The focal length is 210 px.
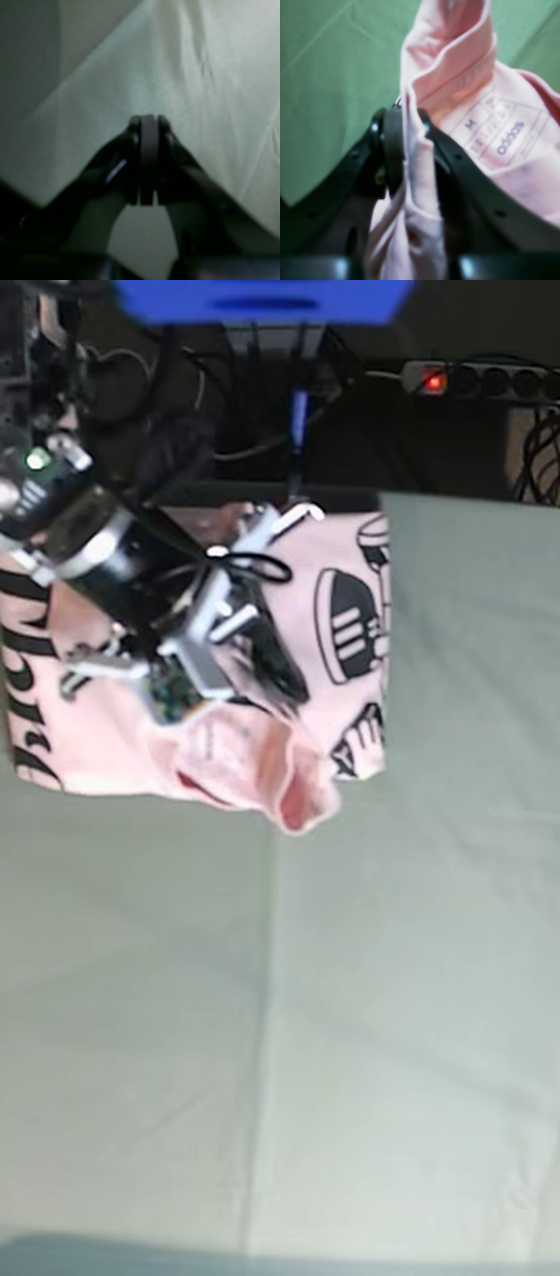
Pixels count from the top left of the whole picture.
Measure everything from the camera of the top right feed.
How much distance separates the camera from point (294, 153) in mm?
239

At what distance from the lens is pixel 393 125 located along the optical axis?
0.098 m

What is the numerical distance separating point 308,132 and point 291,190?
69 millimetres

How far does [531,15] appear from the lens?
0.249m

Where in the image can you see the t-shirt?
[509,155]

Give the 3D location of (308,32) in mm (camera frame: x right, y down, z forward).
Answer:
(-158, -152, 291)

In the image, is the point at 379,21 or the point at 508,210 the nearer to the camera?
the point at 508,210

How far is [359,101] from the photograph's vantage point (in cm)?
24.8

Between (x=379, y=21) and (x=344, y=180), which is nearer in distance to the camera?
(x=344, y=180)

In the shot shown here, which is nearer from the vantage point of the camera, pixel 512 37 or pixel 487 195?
pixel 487 195

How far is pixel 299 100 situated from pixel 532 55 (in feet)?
0.909

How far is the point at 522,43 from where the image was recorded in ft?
0.779

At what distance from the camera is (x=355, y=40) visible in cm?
27.4

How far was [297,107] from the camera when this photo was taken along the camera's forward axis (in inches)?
10.27

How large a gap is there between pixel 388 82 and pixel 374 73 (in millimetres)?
22

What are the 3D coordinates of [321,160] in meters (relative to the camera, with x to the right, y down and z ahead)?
(-0.109, 0.023, 0.231)

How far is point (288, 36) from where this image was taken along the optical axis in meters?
0.296

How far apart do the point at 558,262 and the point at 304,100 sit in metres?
0.290
